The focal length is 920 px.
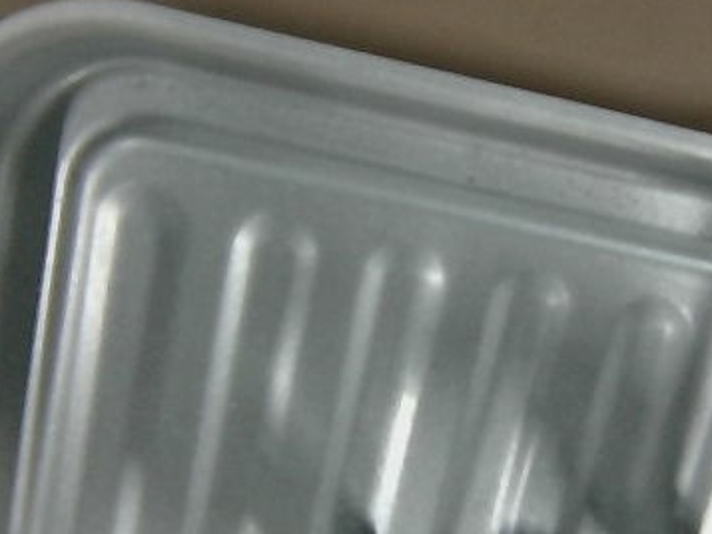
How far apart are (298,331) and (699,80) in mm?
71

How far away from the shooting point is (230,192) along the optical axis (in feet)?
0.46

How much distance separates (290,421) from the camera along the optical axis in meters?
0.15

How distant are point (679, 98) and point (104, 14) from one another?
8.2 centimetres

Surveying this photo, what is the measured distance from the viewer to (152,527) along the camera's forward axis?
153 millimetres

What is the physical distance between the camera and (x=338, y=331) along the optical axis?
0.470 ft

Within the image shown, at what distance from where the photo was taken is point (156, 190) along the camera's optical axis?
0.14 metres

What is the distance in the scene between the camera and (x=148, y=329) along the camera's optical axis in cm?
14.5

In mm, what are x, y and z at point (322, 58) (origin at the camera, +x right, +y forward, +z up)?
(-5, 130, 29)

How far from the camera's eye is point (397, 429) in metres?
0.15

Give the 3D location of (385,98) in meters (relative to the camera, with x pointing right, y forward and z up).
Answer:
(0.004, 0.133, 0.024)

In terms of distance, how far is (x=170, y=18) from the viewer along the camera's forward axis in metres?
0.13

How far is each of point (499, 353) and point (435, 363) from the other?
0.01m

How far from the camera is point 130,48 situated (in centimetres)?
13.3

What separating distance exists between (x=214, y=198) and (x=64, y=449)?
4.7cm

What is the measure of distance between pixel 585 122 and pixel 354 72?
3.4 centimetres

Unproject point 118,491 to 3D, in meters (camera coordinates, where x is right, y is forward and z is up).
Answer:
(-0.037, 0.152, -0.035)
